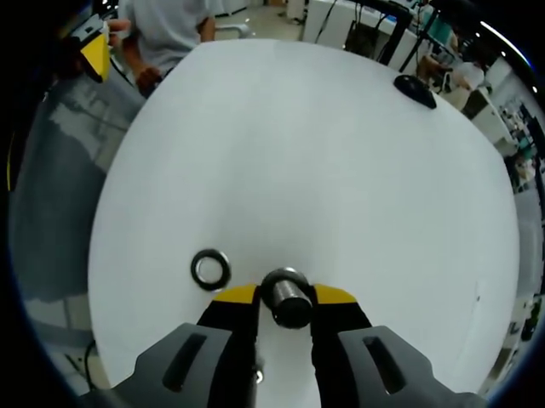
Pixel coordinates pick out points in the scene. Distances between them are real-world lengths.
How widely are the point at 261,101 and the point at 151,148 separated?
13.7cm

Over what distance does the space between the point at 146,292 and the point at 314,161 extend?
0.197 metres

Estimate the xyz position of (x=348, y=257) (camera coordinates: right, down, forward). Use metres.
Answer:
(0.057, 0.040, 0.135)

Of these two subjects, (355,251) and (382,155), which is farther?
(382,155)

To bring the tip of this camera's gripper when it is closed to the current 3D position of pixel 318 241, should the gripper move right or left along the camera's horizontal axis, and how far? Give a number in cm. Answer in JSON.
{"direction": "right", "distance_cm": 2.7}

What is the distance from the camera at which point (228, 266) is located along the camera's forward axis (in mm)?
130

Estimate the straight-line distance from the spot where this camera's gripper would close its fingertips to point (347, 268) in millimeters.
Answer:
54

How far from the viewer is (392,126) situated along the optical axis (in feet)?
0.596

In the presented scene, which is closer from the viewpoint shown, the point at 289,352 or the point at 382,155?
the point at 289,352

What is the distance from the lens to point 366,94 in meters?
0.196

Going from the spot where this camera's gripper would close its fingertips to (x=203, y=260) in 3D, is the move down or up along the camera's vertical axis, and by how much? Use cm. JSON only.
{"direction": "up", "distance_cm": 2.0}

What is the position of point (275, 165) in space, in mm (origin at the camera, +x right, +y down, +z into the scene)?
(-2, -37, 155)

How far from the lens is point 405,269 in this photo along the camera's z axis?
5.24 inches

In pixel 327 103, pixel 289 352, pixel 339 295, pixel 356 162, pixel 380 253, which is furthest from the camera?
pixel 327 103

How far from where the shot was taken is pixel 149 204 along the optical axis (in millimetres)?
141

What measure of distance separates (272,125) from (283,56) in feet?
0.557

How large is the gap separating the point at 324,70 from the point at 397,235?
0.244 metres

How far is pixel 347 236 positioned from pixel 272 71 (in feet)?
0.755

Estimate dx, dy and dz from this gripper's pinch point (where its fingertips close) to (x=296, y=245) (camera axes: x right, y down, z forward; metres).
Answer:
(0.010, -0.033, 0.011)

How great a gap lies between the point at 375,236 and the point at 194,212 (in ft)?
0.514

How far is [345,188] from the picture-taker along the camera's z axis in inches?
5.99

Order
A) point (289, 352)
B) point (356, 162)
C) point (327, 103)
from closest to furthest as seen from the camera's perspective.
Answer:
point (289, 352) → point (356, 162) → point (327, 103)

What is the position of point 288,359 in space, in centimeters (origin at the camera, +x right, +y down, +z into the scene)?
(0.8, 12.4, 10.9)

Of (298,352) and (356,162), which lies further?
(356,162)

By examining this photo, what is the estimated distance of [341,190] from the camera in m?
0.151

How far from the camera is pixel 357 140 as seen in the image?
169 mm

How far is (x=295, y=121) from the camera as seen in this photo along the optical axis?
0.561 feet
